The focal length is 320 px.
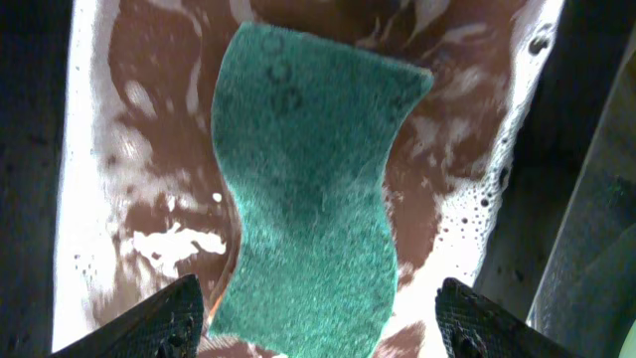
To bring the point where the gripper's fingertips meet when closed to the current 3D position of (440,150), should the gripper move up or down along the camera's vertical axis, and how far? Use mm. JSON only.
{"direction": "up", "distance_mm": 45}

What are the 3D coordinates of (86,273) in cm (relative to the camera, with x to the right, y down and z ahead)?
(-9.5, 3.8, 13.0)

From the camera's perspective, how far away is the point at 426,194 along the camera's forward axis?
0.13 metres

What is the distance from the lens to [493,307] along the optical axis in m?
0.07

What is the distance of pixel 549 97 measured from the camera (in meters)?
0.12

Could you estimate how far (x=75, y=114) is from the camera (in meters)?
0.12

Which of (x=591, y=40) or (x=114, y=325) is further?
(x=591, y=40)

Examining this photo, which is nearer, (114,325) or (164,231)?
(114,325)

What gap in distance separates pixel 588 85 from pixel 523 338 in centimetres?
10.1

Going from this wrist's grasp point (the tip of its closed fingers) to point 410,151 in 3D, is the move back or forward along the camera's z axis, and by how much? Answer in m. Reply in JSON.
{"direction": "forward", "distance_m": 0.033}

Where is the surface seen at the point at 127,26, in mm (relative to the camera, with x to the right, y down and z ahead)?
(-68, -54, 113)

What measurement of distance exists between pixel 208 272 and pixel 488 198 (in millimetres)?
120

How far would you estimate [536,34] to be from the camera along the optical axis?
0.12 metres

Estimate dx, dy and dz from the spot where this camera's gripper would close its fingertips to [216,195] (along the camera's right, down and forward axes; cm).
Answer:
(-4.0, -2.8, 3.1)

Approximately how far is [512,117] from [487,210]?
0.04m

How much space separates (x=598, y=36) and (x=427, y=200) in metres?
0.08

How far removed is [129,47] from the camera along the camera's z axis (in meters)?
0.12

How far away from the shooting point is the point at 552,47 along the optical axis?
0.12m

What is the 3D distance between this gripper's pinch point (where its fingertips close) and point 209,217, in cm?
5.8

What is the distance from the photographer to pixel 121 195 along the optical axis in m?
0.12

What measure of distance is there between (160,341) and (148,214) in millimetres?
67

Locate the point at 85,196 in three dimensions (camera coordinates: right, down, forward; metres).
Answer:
(-0.091, 0.006, 0.123)

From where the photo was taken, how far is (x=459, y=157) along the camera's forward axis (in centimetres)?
13.0

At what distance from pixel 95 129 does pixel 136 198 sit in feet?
0.10
